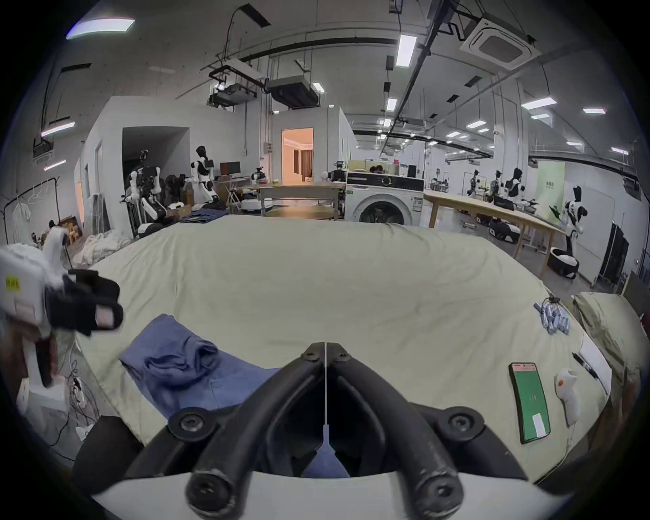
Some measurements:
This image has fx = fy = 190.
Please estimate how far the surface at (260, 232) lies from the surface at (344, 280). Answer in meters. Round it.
Roughly 0.52 meters.

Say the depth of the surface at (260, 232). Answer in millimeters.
I'd say 836 millimeters.

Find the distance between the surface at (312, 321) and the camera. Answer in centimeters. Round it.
Around 35 centimeters.

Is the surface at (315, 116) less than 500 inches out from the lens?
yep

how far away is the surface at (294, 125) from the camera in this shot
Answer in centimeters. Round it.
Roughly 542 centimeters.

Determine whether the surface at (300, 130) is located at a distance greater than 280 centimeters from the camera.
yep

